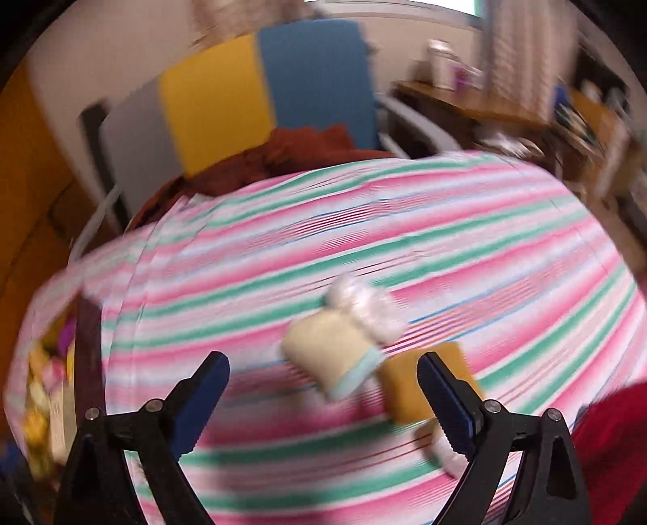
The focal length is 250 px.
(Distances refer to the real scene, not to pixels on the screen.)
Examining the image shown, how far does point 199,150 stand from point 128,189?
0.405m

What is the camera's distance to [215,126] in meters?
0.692

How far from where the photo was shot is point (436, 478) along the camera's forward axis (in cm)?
13.5

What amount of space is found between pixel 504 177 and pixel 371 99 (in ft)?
1.947

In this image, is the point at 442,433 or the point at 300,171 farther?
the point at 300,171

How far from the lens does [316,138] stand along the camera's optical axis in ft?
1.298

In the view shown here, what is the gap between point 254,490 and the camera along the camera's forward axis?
5.83 inches

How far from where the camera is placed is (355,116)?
73.2 centimetres

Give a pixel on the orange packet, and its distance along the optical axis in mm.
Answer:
[409, 388], 158 mm

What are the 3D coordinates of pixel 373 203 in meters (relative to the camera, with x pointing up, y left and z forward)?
(0.109, -0.070, 0.328)

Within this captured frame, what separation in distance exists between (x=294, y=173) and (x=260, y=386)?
1.165ft

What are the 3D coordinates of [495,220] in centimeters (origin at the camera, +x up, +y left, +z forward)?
(8.8, -24.5, 28.4)

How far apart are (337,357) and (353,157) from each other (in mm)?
352

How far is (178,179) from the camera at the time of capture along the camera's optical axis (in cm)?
56.2

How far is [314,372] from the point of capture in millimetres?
184

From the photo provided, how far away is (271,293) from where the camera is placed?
0.874 feet

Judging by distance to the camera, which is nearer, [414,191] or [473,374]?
[473,374]

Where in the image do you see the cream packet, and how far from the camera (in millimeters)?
(336, 351), 180 millimeters

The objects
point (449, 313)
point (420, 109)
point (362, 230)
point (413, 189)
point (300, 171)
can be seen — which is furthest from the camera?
point (420, 109)
